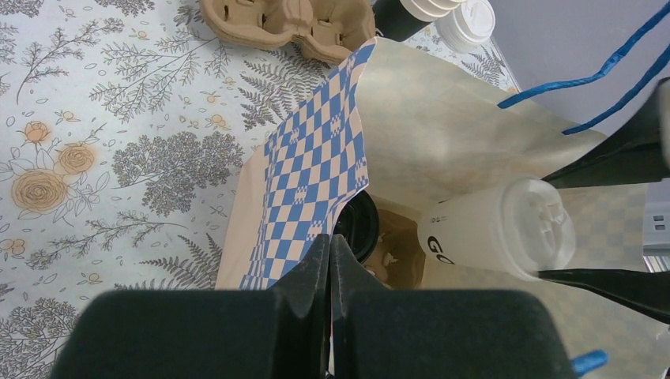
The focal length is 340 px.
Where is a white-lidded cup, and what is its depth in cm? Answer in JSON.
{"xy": [501, 229], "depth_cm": 25.5}
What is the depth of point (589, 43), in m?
0.615
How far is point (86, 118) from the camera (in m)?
0.335
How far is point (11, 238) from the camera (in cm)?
29.7
